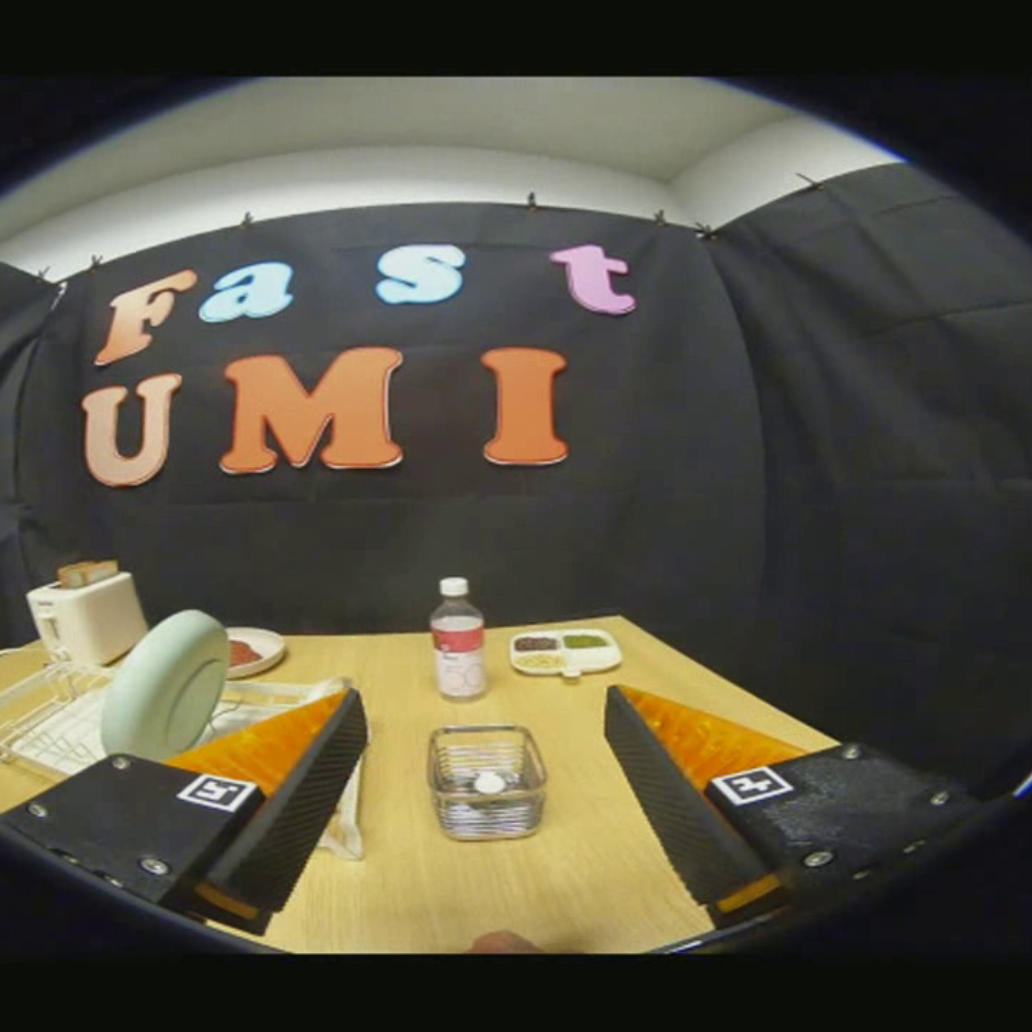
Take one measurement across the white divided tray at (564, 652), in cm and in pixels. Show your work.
Actual size ≈ 15.7 cm
Opposite edges: (509, 656), (621, 651)
Apparent size = √((621 − 509)² + (656 − 651)²) = 112 px
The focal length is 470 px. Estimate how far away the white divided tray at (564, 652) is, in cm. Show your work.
Distance = focal length × actual size ÷ apparent size = 470 × 15.7 ÷ 112 = 65.9 cm
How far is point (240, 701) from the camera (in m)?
0.488
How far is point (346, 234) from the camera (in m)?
0.786
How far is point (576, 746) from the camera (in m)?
0.396
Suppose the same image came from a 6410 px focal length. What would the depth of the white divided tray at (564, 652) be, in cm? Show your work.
Distance = focal length × actual size ÷ apparent size = 6410 × 15.7 ÷ 112 = 898.5 cm
